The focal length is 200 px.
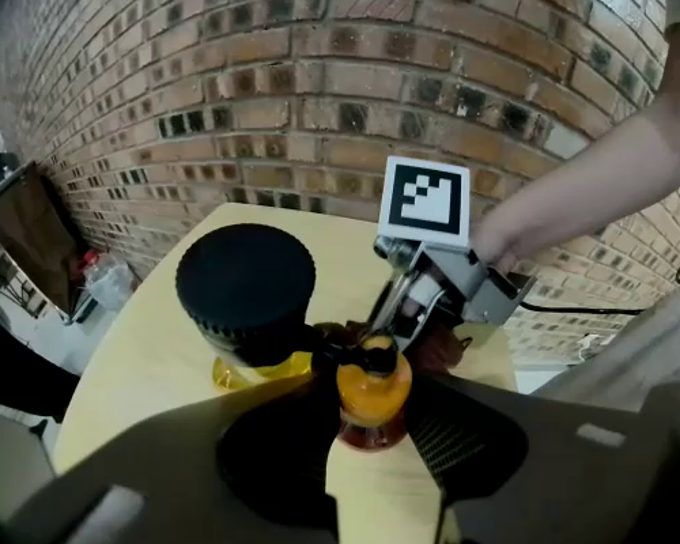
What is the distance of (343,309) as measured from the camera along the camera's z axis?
0.282 m

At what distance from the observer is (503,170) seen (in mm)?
275

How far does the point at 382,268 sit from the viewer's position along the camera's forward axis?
0.336 meters

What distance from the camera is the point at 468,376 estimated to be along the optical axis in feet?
0.686

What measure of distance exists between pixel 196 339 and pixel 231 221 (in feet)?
0.890

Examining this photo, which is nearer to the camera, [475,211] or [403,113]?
[403,113]

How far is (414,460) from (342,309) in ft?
0.660

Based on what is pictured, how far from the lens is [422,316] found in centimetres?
14.5

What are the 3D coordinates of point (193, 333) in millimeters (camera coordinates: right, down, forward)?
(-202, 83, 251)

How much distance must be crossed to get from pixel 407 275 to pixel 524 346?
97.9cm

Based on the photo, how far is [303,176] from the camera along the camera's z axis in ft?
1.291

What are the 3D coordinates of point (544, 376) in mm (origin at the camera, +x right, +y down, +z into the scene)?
(1167, 618, 764)

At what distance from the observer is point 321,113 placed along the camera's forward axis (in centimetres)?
29.8

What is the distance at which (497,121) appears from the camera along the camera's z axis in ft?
0.738

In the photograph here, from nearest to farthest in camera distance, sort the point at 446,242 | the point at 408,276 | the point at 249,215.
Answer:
the point at 446,242
the point at 408,276
the point at 249,215

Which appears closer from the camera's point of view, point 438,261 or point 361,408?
point 361,408

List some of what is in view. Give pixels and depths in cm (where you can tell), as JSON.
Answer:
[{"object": "small orange bottle", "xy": [373, 399], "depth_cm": 8.0}, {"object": "wide black cap", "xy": [244, 290]}]

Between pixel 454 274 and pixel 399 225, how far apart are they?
5.3 centimetres
